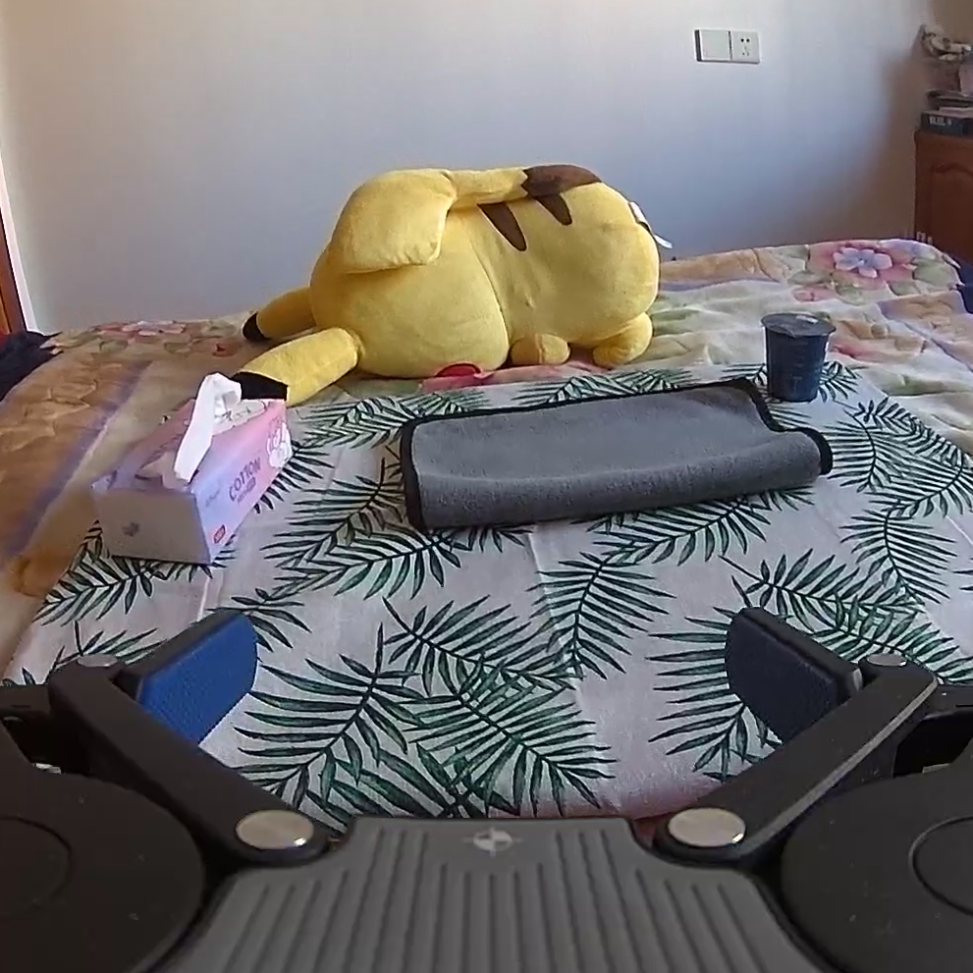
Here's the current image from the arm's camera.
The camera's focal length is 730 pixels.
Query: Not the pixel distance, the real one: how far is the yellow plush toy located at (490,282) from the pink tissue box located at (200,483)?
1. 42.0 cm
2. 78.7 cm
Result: 1. 42.0 cm
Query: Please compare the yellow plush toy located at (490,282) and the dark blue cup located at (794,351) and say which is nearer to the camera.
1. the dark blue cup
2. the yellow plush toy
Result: 1. the dark blue cup
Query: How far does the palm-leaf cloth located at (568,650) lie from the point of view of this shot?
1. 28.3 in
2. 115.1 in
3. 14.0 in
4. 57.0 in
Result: 3. 14.0 in
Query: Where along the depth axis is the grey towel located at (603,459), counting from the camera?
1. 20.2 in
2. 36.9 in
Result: 1. 20.2 in
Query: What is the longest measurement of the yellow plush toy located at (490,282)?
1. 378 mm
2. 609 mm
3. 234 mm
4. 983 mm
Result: 1. 378 mm
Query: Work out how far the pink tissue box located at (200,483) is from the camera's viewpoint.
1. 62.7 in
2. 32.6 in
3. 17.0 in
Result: 3. 17.0 in
